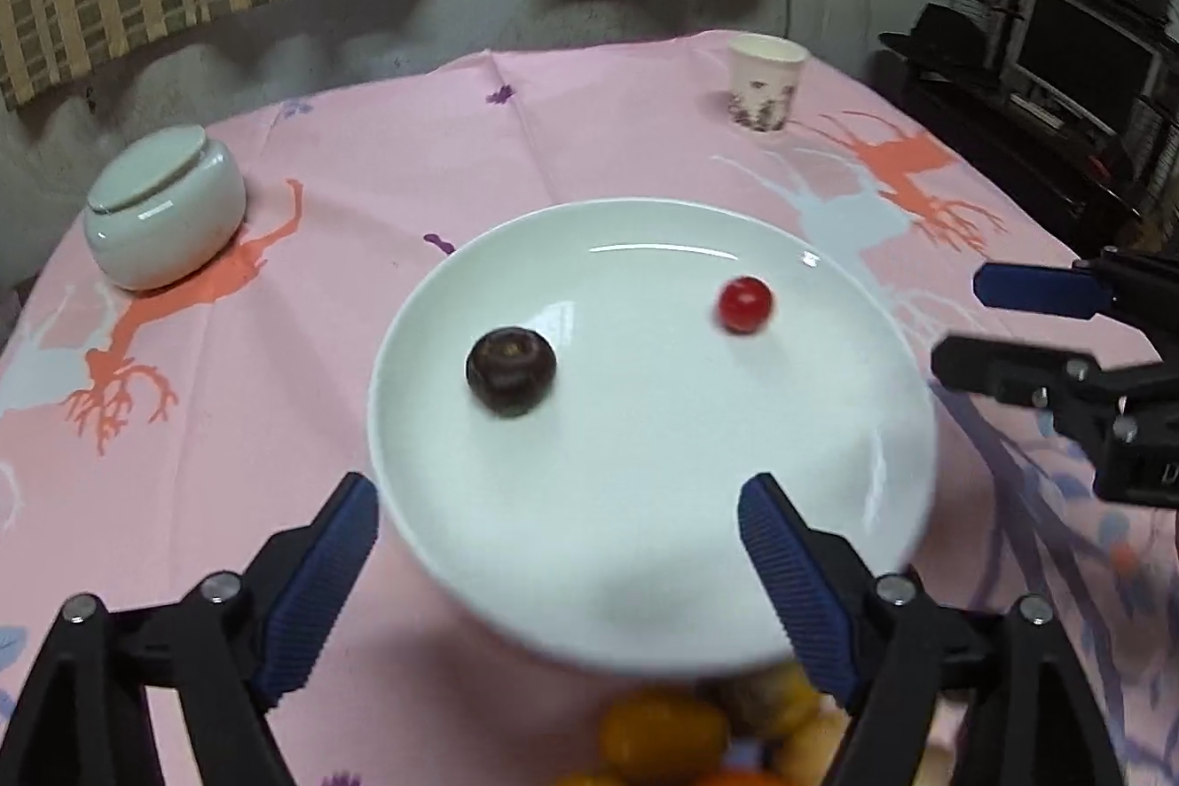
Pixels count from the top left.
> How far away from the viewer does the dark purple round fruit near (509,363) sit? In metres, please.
Close to 0.240 metres.
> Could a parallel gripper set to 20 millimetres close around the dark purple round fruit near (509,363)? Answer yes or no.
No.
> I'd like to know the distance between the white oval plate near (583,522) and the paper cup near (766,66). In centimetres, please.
Just about 37.8 centimetres.
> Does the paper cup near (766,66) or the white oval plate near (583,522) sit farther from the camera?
The more distant is the paper cup.
